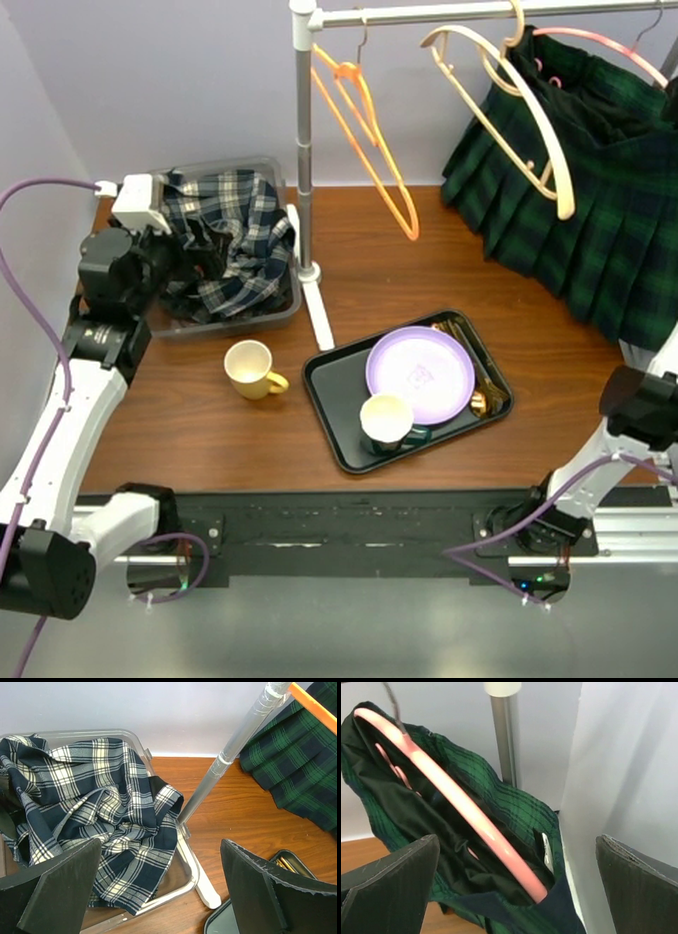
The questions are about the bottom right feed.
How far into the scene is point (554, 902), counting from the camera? Approximately 174 millimeters.
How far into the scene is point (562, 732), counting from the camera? Approximately 511 millimeters.
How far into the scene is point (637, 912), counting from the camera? Approximately 97 millimeters.
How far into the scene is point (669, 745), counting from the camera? Approximately 233 millimeters.
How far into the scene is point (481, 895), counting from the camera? Approximately 196 millimeters.
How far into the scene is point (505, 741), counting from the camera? Approximately 225 millimeters.
